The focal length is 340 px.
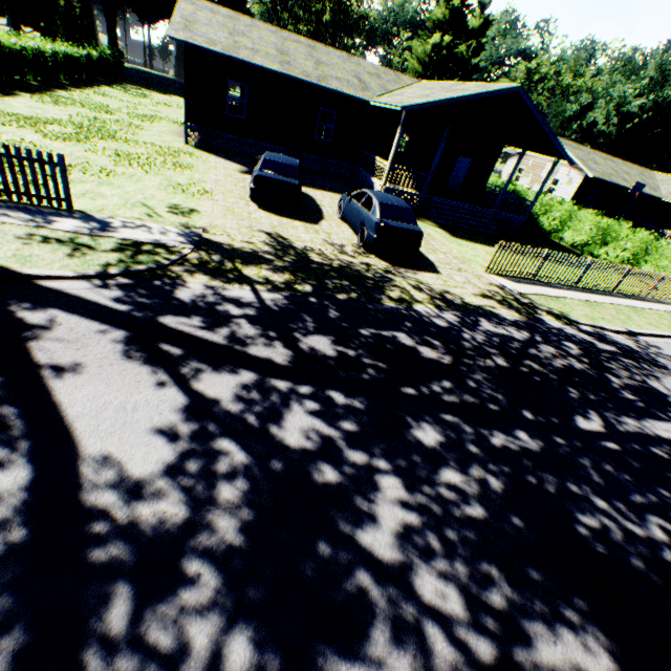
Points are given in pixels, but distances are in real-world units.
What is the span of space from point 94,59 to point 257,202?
36.6 m

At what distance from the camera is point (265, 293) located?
7.47 metres

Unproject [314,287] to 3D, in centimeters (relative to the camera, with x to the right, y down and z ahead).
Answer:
(-53, -117, 823)

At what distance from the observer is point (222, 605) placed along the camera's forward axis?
2.91 meters

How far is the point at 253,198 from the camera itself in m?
12.8

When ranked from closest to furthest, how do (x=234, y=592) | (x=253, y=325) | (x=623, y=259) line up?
(x=234, y=592)
(x=253, y=325)
(x=623, y=259)

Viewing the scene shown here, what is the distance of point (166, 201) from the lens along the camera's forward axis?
1066 cm

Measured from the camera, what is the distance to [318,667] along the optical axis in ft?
9.02

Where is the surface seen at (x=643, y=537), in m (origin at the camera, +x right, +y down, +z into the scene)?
(4.25, 2.79, 4.63)

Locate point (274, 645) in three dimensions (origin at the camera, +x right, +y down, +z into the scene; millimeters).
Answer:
(-510, 2576, 2789)

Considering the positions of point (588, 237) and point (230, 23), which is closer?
point (230, 23)

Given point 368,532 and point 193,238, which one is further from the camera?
point 193,238

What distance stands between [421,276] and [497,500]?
7.54 metres

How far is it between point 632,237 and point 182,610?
25805 mm

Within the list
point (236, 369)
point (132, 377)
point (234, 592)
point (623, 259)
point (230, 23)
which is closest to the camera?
point (234, 592)

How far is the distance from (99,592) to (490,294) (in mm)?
11398

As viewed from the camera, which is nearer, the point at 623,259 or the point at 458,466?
the point at 458,466

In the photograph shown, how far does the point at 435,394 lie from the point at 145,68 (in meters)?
108

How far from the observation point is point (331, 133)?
2006 cm

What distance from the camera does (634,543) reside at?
4.51 meters

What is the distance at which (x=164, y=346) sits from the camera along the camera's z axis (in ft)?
17.4

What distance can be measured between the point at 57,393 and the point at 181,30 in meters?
19.3

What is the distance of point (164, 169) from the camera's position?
13625 mm
